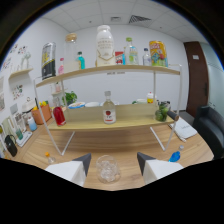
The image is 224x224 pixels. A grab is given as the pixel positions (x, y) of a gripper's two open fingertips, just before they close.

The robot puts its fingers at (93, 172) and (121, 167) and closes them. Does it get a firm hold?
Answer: Yes

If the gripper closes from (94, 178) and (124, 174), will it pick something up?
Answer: No

